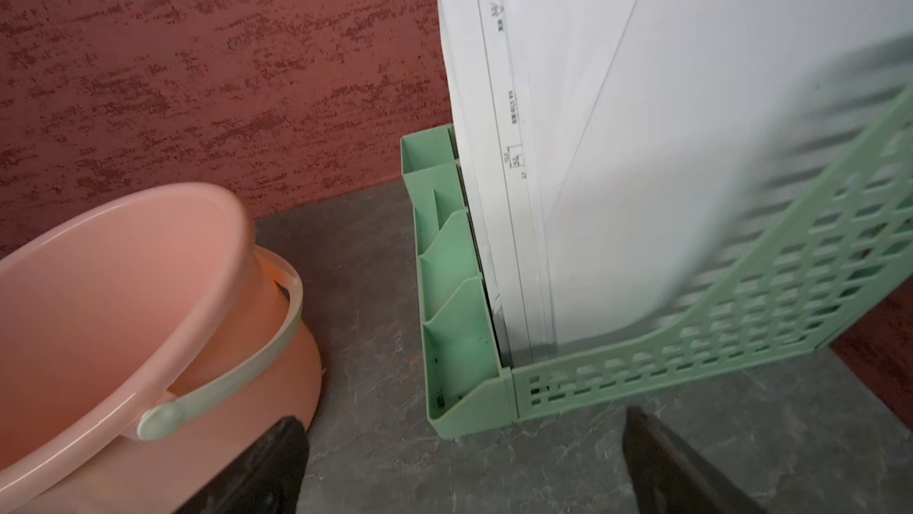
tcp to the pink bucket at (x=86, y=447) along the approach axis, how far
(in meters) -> Around 0.03 m to go.
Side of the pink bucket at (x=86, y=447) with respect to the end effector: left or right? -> From what I can see, left.
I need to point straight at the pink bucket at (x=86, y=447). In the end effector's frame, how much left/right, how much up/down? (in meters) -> Shift 0.16 m to the left and 0.05 m down.
